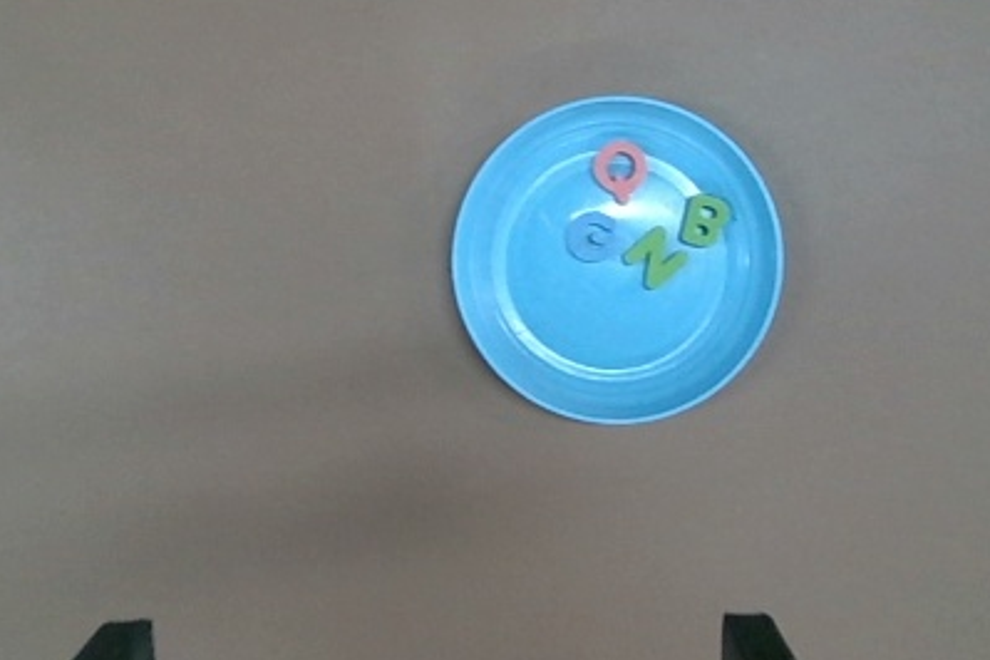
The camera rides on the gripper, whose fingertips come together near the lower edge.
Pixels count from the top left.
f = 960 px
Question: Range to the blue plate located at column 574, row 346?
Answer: 60.0 cm

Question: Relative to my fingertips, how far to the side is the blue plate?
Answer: right 6.0 cm

